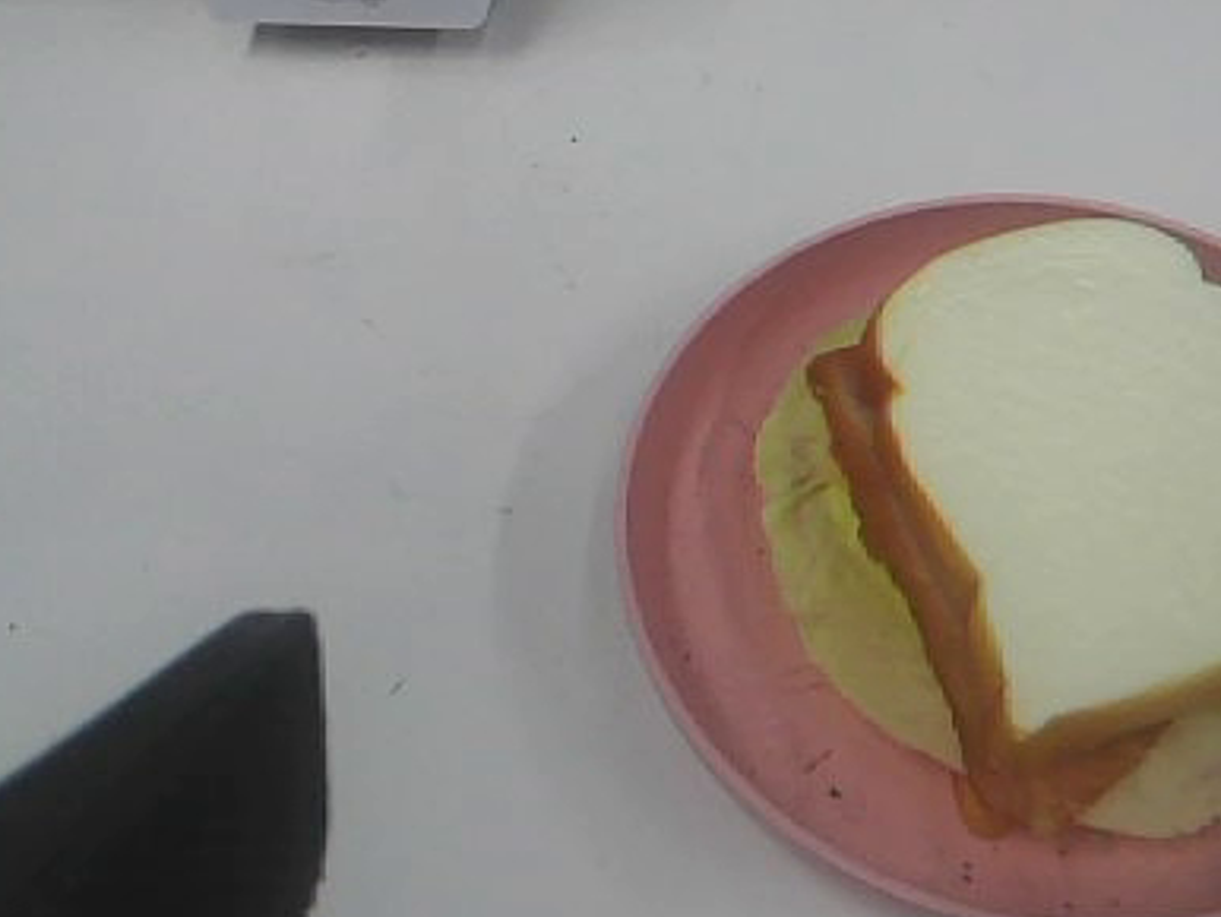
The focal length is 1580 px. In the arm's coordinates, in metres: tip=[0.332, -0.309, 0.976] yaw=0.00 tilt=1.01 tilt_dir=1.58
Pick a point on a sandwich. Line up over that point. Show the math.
Sandwich: at (1134, 501)
Going straight down, the gripper lands: below the image
Error right in the image ~ 0.076 m
Error up in the image ~ 0.135 m
Image right, in the arm's axes = (cos(yaw), sin(yaw)) = (cos(0.00), sin(0.00)) = (1.000, 0.000)
Image up, in the arm's axes = (-sin(yaw), cos(yaw)) = (0.000, 1.000)
Move = error right * image right + error up * image up = 0.076 * (1.000, 0.000) + 0.135 * (0.000, 1.000) = (0.076, 0.135) m
New position = tip + move = (0.332, -0.309) + (0.076, 0.135) = (0.408, -0.174) m
Length of the move = sqrt(0.076**2 + 0.135**2) = 0.155 m
Lined up already (within 0.02 m)? 0.155 >= 0.02, so no
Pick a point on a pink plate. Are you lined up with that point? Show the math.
Pink plate: at (706, 596)
Going straight down, the gripper lands: below the image
Error right in the image ~ -0.023 m
Error up in the image ~ 0.133 m
Image right, in the arm's axes = (cos(yaw), sin(yaw)) = (cos(0.00), sin(0.00)) = (1.000, 0.000)
Image up, in the arm's axes = (-sin(yaw), cos(yaw)) = (0.000, 1.000)
Move = error right * image right + error up * image up = -0.023 * (1.000, 0.000) + 0.133 * (0.000, 1.000) = (-0.023, 0.133) m
New position = tip + move = (0.332, -0.309) + (-0.023, 0.133) = (0.309, -0.176) m
Length of the move = sqrt((-0.023)**2 + 0.133**2) = 0.135 m
Lined up (within 0.02 m)? 0.135 >= 0.02, so no
